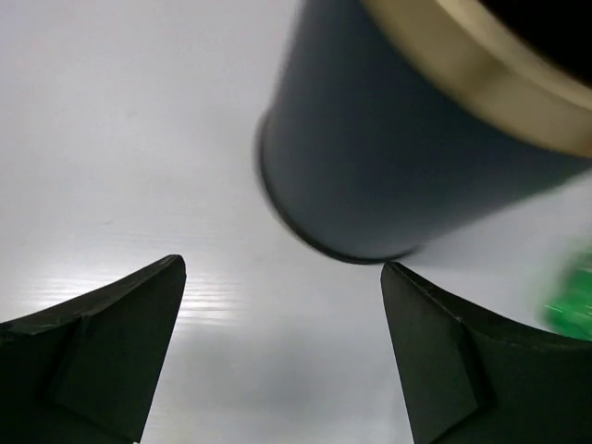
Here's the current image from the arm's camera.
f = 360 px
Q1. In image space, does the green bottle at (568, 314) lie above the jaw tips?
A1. No.

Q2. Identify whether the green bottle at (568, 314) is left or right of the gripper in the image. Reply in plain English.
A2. Relative to my fingers, the green bottle at (568, 314) is on my right.

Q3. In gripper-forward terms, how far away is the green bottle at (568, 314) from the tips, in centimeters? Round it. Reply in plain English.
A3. The gripper's remaining advance to be level with the green bottle at (568, 314) is 9 centimeters.

